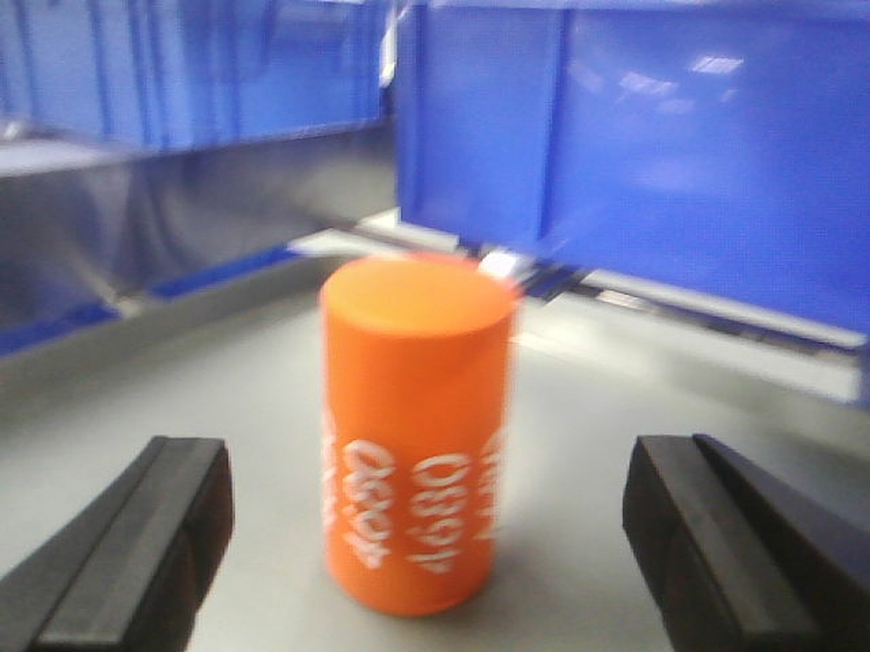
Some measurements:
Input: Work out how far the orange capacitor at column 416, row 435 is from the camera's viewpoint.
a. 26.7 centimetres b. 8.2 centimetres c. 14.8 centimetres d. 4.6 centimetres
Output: c
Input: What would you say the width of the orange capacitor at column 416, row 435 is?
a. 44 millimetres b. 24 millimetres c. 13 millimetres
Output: a
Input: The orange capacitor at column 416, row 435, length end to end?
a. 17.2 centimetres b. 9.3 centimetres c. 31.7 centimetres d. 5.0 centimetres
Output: b
